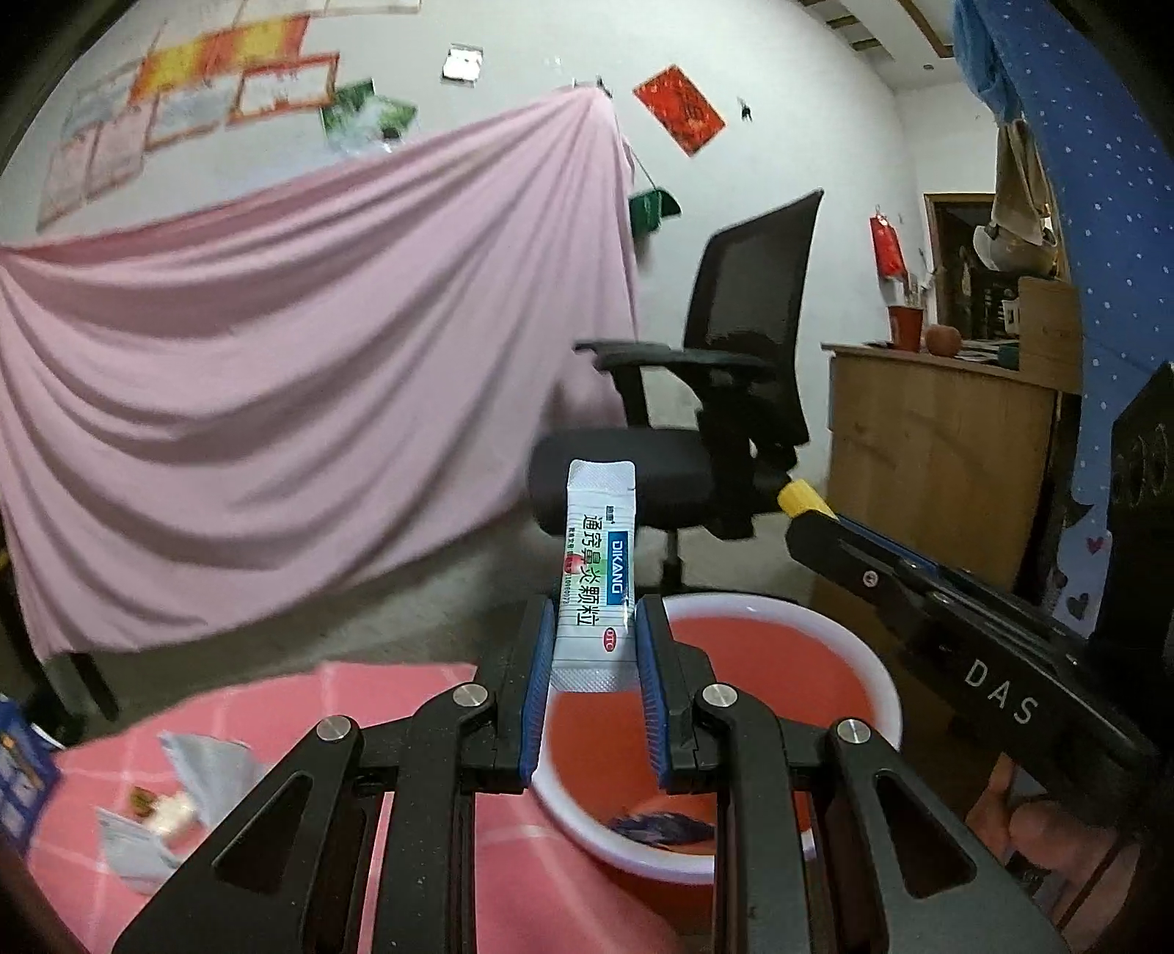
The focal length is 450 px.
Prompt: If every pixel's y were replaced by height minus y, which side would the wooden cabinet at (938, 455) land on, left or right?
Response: right

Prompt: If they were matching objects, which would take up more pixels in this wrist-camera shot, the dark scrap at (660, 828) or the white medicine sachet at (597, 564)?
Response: the white medicine sachet

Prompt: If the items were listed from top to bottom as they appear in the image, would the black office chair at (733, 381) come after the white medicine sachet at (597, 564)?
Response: no

